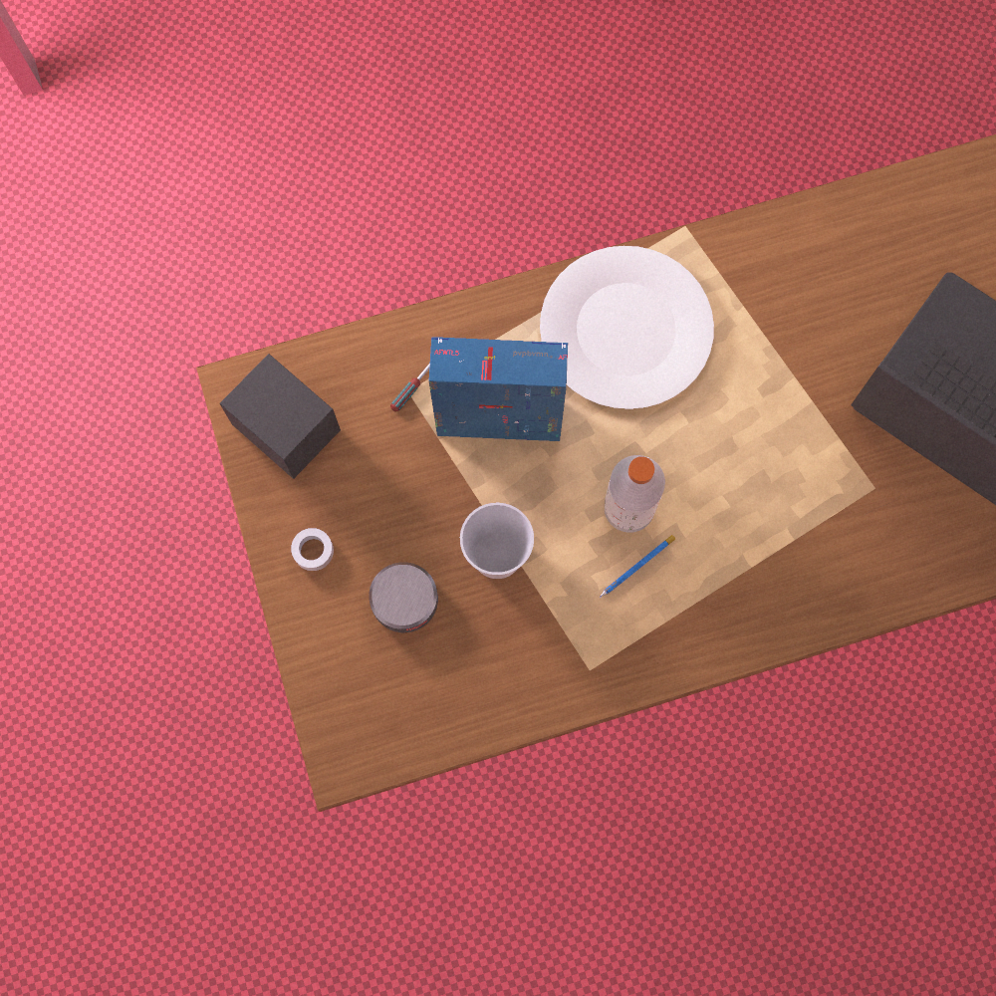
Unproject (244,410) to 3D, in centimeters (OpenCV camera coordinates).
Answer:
(-31.6, -10.8, 184.3)

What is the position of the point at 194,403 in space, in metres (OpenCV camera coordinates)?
(-0.544, -0.169, 2.655)

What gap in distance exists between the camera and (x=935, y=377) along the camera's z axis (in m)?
1.929

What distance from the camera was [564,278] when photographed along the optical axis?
196.6cm

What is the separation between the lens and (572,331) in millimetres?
1955

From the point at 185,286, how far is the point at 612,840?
4.097 feet

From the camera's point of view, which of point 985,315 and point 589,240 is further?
point 589,240

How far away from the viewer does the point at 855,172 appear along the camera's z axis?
276.3 centimetres

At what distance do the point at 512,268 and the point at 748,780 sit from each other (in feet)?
3.300

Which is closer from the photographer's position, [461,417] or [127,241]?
[461,417]

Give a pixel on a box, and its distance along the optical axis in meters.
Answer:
(498,387), 1.728 meters

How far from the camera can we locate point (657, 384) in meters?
1.930

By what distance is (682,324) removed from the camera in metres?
1.956

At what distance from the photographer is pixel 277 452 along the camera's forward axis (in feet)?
5.999

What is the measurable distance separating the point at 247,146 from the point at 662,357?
1.182 metres

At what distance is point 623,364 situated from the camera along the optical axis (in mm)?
1946

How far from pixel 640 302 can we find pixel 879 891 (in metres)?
1.110

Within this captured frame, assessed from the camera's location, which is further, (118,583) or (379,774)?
(118,583)
